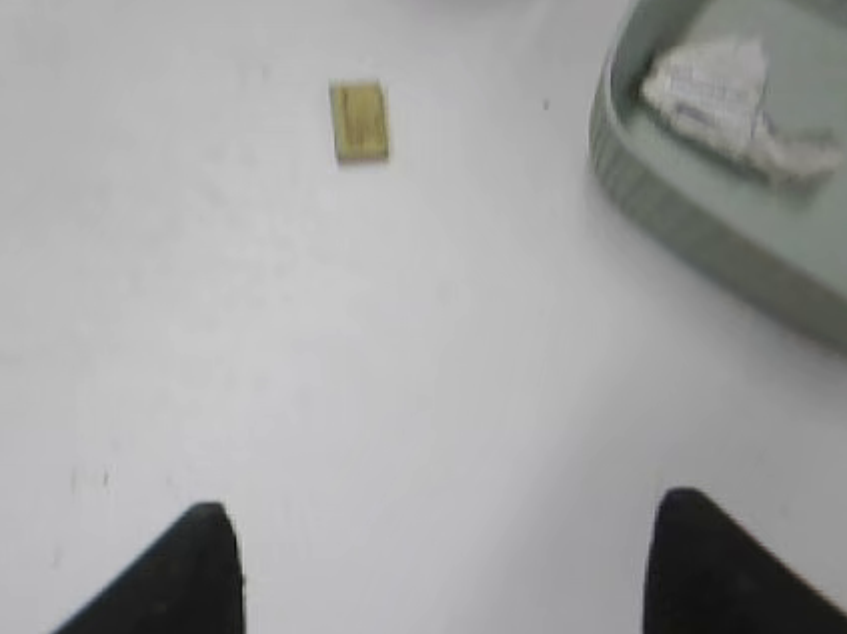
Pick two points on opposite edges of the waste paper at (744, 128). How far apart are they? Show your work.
Physical size ≈ 7.3 cm
Edges: (681, 44), (785, 183)
Size in pixels = sqrt((785 - 681)^2 + (183 - 44)^2) = 174 px
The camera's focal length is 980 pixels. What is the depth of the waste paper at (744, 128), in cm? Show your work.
Distance from the camera = focal length * physical size / size in pixels = 980 * 7.3 / 174 = 41.1 cm
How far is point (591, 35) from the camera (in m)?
0.424
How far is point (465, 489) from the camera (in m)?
0.408
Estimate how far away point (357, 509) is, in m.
0.405
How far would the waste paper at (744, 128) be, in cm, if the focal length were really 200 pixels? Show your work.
Distance from the camera = focal length * physical size / size in pixels = 200 * 7.3 / 174 = 8.4 cm
